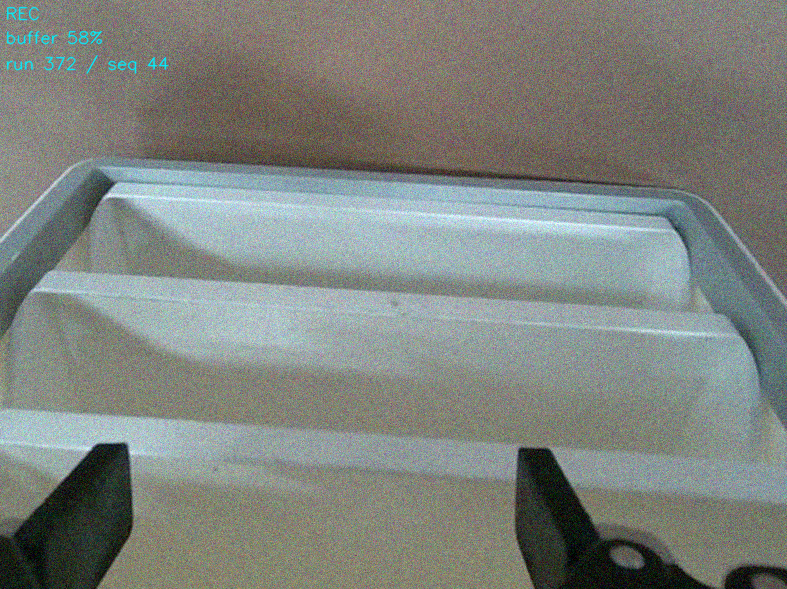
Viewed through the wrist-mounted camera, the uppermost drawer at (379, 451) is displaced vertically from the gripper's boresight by 0.5 centimeters up.
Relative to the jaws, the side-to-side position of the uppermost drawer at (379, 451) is 1.4 centimeters right.
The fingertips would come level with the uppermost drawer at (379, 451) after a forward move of 0.8 centimeters.
